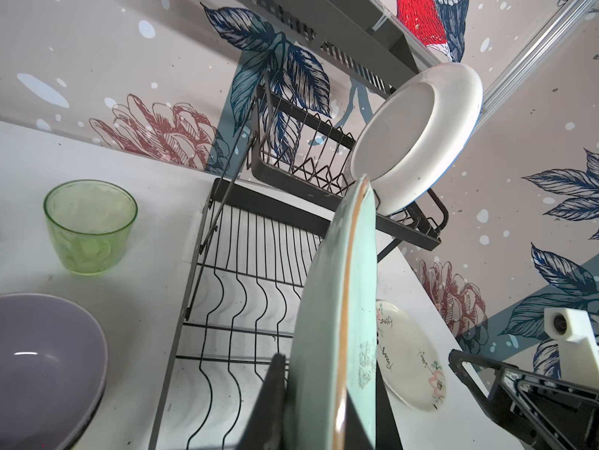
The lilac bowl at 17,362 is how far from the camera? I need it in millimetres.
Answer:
217
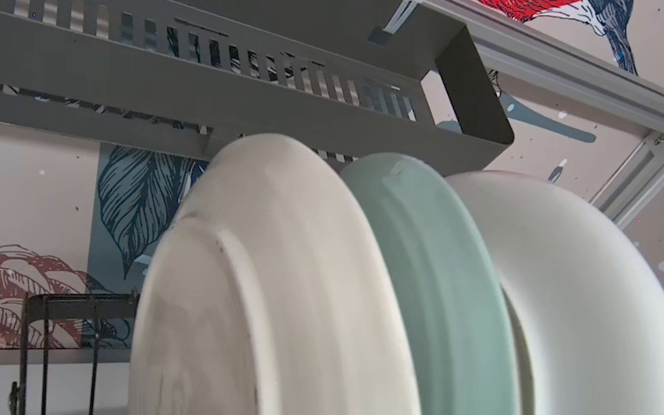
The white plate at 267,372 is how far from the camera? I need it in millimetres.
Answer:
94
